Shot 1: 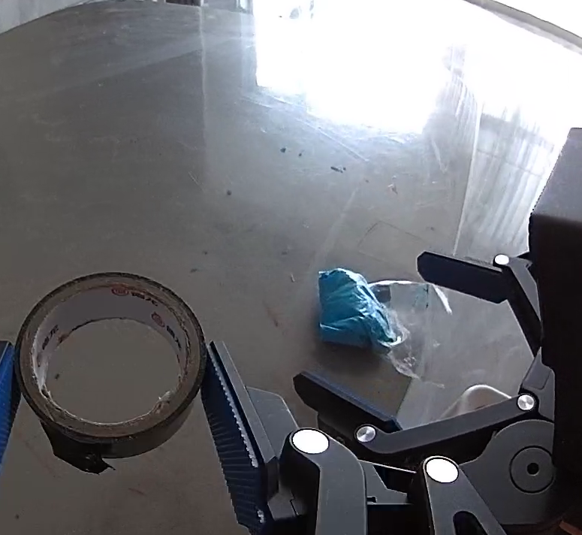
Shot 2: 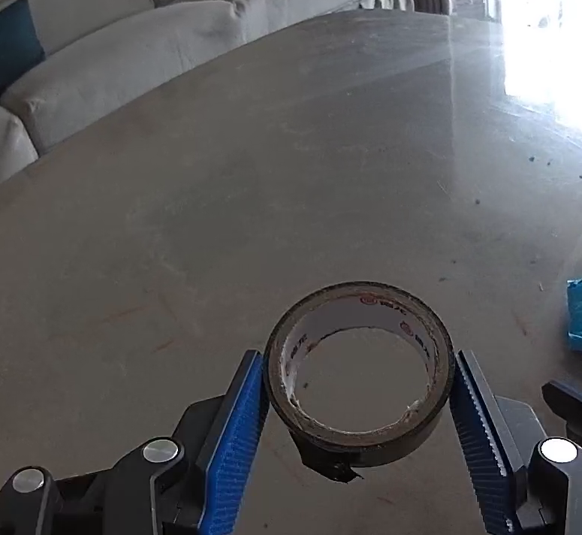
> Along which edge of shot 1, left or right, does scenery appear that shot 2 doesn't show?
right
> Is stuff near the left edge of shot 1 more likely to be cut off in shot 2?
no
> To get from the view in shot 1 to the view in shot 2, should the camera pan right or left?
left
